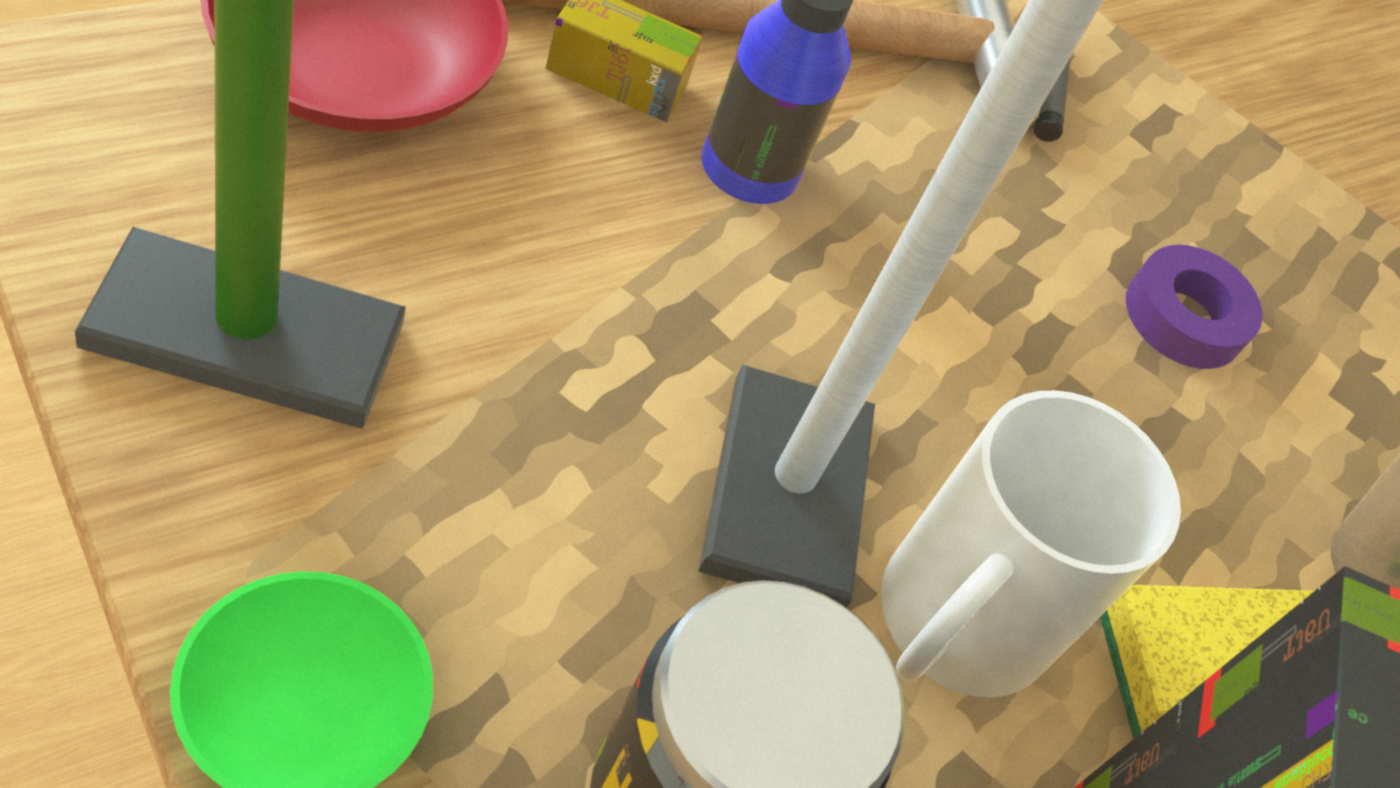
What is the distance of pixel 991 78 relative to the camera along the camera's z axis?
45.4 cm

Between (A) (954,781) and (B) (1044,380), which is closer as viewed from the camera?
(A) (954,781)

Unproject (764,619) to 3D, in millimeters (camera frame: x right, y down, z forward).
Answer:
(21, 72, 486)

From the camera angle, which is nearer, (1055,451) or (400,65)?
(1055,451)

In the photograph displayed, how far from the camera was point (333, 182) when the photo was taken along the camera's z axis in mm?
680

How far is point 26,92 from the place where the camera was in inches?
26.21

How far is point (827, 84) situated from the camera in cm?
68.1

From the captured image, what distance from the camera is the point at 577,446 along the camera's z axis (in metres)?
0.632

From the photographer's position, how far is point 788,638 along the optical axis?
0.484m

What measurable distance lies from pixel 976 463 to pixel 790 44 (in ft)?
0.738

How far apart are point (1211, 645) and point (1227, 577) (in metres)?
0.065

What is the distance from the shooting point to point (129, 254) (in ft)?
2.008

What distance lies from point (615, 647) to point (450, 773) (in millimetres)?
81

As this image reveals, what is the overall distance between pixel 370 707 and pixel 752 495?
175 millimetres

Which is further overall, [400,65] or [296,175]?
[400,65]

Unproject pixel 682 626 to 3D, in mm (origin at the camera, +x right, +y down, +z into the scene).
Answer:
(-6, 73, 478)

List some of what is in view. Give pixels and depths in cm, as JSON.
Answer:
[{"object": "box", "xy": [624, 54], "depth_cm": 73.2}, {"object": "bowl", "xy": [388, 59], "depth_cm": 72.7}]

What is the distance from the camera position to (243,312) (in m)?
0.589
